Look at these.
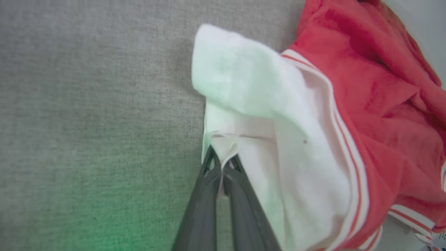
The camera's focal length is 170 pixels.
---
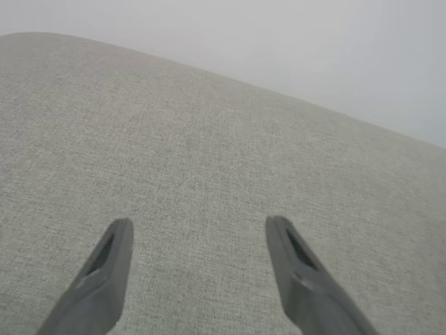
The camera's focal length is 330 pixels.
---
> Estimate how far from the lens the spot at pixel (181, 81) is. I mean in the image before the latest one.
I'd estimate 98 mm.
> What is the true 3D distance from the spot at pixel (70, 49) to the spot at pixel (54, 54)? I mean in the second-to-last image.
I'd say 8 mm.
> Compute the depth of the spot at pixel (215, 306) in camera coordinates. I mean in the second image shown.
Looks like 168 mm.
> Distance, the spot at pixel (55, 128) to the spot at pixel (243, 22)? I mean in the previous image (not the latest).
Best guess: 125 mm.
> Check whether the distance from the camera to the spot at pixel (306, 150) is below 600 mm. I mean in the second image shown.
yes
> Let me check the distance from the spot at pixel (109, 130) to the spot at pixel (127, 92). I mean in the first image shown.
Around 21 mm, point to point.
